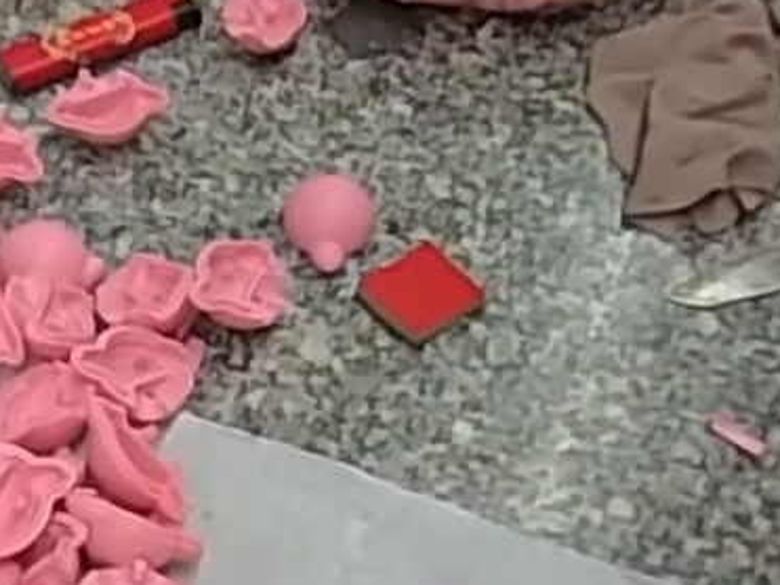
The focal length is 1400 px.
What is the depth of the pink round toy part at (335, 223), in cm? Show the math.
Endpoints: (329, 173), (329, 273)
True span ≈ 3.1 cm
Span in the image = 273 − 173 = 100 px
Distance = focal length × true span / span in the image = 1400 × 3.1 / 100 = 43.4 cm
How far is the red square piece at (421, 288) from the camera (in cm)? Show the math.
Endpoints: (375, 319), (464, 268)
True span ≈ 3.1 cm
Span in the image = √((464 − 375)² + (319 − 268)²) = 103 px
Distance = focal length × true span / span in the image = 1400 × 3.1 / 103 = 42.1 cm
